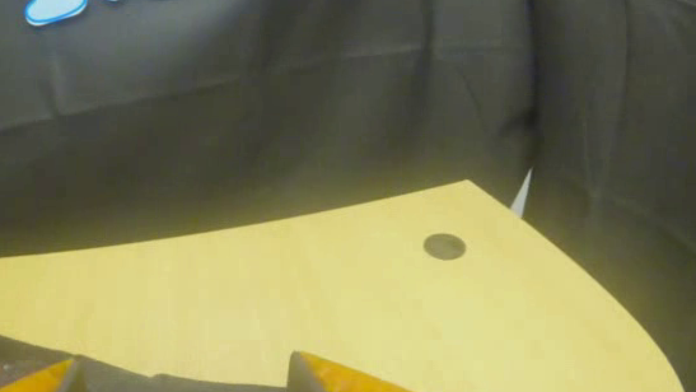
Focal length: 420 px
Of the two, the pale yellow wooden table at column 256, row 283 and point column 294, row 88, the one nearest the camera is the pale yellow wooden table at column 256, row 283.
In the depth comparison of point column 80, row 224 and the small round dark plug at column 445, row 246, the closer one is the small round dark plug at column 445, row 246.
The picture puts point column 448, row 213 at a depth of 571 millimetres.
The pale yellow wooden table at column 256, row 283 and the small round dark plug at column 445, row 246 sit about 235 millimetres from each other.
The scene depth at point column 510, row 320 is 375 millimetres.
